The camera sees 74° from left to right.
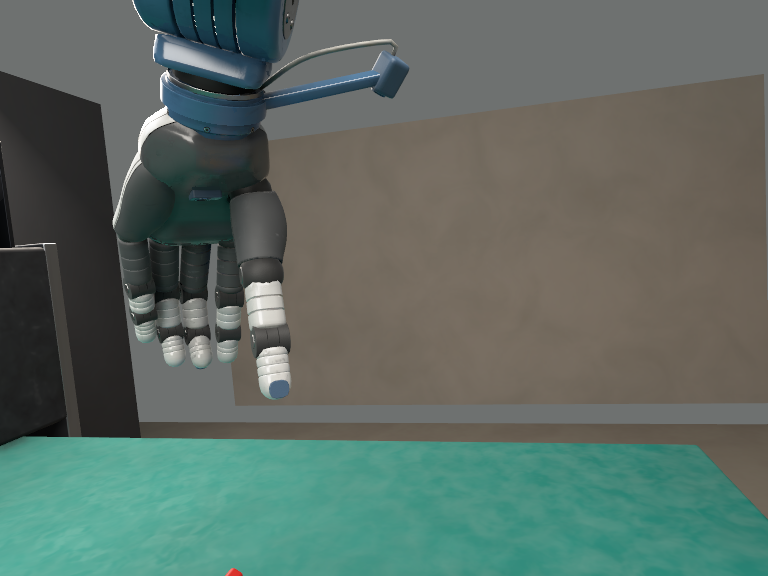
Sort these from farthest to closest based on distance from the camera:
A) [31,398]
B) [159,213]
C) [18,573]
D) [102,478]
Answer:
1. [31,398]
2. [102,478]
3. [18,573]
4. [159,213]

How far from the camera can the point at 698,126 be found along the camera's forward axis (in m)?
2.943

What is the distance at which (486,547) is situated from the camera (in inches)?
24.95

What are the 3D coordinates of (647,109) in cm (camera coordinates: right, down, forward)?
(155.9, -105.6, 299.3)

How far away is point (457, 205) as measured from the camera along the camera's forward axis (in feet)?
10.802

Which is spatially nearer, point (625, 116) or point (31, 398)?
point (31, 398)

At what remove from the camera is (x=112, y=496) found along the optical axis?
2.808ft

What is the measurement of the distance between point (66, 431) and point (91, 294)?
2.898 feet

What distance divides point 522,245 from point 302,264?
4.929 ft

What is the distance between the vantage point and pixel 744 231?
2.943 m

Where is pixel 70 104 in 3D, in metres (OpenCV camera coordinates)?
(-1.242, -0.727, 2.005)

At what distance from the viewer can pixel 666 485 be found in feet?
2.460

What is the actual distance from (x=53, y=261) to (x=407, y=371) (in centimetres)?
248.1

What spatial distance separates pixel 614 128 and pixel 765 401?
1.856m

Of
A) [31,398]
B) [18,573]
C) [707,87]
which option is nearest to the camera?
[18,573]

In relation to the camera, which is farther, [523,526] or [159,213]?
[523,526]

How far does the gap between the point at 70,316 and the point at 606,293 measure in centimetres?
285.3

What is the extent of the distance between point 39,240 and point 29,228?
0.179 ft

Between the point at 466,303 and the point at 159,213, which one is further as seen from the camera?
the point at 466,303

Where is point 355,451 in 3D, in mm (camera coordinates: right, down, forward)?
(-54, 312, 965)

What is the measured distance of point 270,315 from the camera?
35.5 centimetres

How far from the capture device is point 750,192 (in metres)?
2.917

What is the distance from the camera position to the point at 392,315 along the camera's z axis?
11.358 ft
